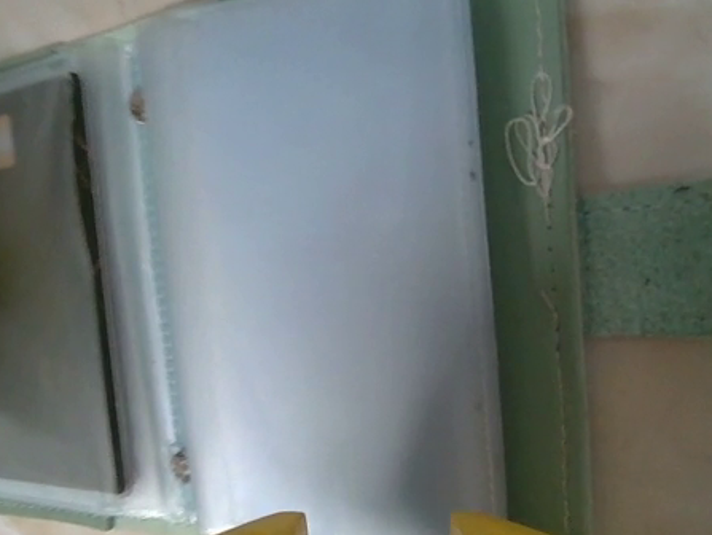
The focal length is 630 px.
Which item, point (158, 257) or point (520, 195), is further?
point (158, 257)

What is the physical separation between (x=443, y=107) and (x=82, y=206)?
0.258 ft

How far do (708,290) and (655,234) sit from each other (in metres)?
0.011

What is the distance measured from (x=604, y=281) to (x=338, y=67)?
56mm

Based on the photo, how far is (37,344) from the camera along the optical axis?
14.1 centimetres

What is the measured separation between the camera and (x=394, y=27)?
0.103 m

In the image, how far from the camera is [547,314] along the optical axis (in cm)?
9.7

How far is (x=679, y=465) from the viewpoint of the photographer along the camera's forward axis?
0.091m

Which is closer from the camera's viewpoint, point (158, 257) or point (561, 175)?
point (561, 175)

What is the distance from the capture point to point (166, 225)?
0.128 meters

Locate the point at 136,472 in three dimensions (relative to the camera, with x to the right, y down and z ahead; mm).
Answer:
(-49, 46, 138)

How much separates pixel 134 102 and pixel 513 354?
0.293 feet

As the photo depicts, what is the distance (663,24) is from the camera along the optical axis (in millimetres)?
87

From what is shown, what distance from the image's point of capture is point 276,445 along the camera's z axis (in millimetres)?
119

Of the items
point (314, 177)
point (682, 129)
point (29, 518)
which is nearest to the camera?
point (682, 129)

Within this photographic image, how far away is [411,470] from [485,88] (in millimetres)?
64

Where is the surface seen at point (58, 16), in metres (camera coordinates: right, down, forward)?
(-0.062, -0.052, 0.136)

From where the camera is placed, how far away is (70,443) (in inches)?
5.50

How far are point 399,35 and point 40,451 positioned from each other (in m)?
0.120

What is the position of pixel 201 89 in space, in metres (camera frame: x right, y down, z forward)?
(-0.029, -0.033, 0.121)

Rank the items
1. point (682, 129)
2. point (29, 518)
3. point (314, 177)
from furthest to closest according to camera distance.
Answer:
point (29, 518), point (314, 177), point (682, 129)

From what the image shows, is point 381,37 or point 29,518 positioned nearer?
point 381,37

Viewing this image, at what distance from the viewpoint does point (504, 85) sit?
0.097 metres
